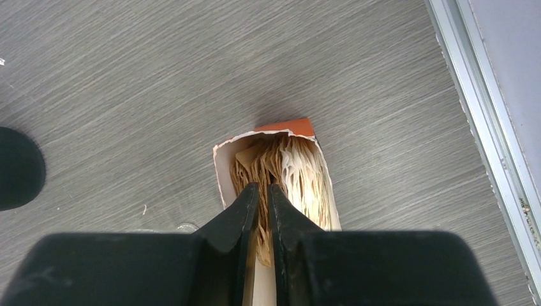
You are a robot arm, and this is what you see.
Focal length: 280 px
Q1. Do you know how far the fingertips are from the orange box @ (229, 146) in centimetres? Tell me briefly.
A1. Close to 2.9 cm.

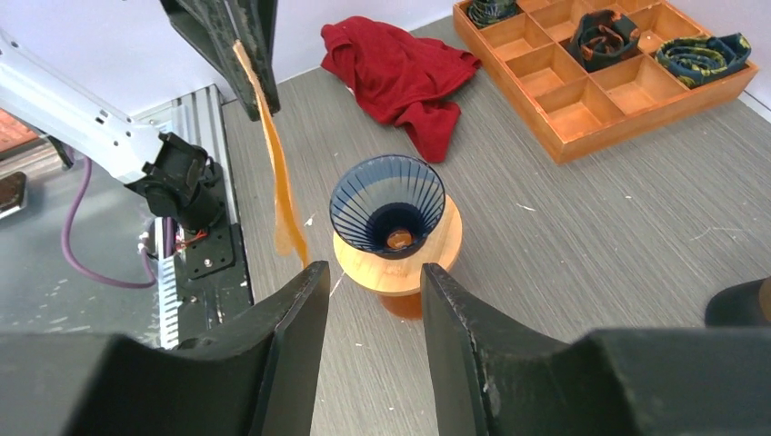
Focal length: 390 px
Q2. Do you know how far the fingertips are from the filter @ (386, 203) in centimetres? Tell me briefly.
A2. Close to 23.0 cm.

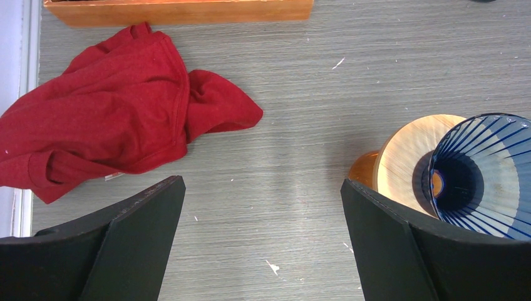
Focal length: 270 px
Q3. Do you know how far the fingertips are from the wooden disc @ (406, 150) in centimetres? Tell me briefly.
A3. Close to 14.6 cm.

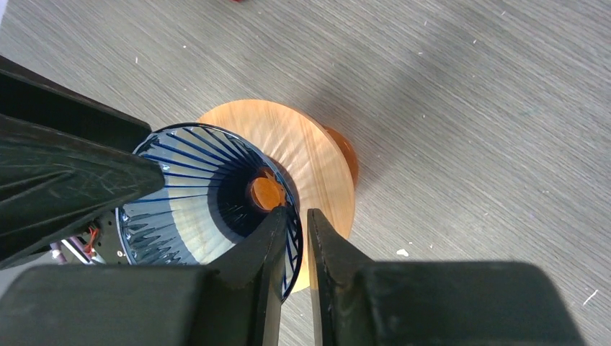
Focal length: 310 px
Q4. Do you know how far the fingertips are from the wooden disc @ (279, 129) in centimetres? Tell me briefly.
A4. Close to 5.1 cm.

